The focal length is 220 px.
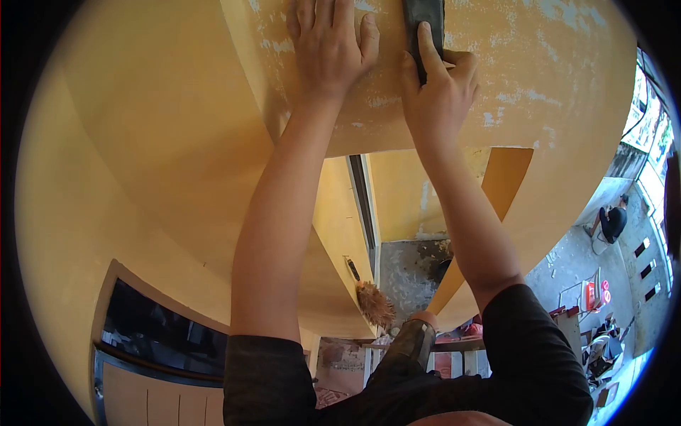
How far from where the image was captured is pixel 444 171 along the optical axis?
0.746ft

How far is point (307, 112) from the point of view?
217 millimetres

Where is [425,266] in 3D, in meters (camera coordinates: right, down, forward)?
(0.925, 0.703, 2.441)

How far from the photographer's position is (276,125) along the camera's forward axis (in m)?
0.269

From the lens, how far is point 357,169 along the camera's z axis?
1.517 meters

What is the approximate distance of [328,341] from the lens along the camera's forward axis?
2.075 metres

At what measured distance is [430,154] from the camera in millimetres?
228

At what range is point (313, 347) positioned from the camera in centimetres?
188.1

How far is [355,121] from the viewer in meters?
0.291

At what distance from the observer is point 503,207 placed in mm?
397
